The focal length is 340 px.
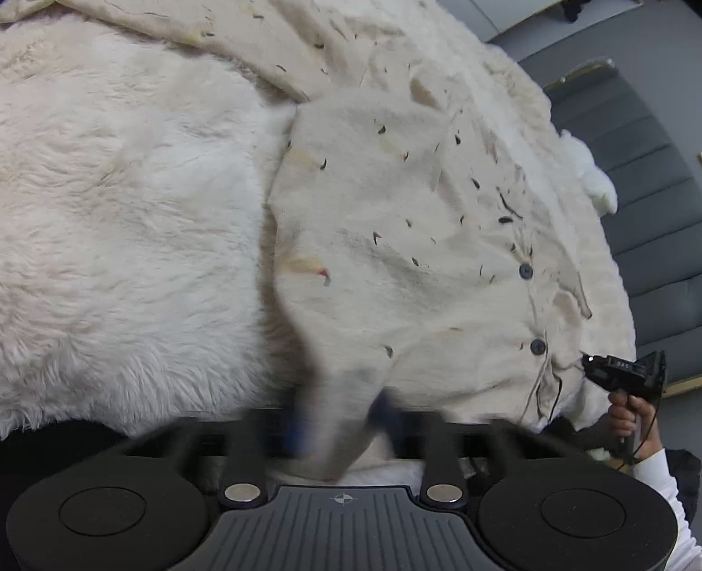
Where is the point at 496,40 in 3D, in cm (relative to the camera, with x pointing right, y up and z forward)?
(112.3, 193.7, 193.3)

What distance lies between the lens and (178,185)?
0.151m

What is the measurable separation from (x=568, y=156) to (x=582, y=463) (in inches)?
66.56

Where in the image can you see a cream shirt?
(400,228)

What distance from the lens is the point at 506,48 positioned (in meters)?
1.934

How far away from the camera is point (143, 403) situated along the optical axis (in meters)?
0.115

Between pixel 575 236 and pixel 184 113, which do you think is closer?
pixel 184 113

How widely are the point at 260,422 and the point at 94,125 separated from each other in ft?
0.548

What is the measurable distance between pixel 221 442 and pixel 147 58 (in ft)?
0.744

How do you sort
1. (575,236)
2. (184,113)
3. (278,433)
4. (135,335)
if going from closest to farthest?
(278,433), (135,335), (184,113), (575,236)

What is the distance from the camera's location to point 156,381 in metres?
0.120

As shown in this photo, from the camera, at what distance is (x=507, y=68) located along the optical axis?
4.150 ft

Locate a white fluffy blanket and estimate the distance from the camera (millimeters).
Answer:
[119,210], 126 millimeters

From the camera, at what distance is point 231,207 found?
17.1 cm

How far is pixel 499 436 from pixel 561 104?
2195 millimetres

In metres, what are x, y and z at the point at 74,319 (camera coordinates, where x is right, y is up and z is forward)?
(-0.109, -0.011, 0.100)

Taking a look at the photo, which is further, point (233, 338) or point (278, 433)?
point (233, 338)

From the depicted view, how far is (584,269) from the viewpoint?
0.917 metres

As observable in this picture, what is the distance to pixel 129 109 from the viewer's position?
13.8 centimetres
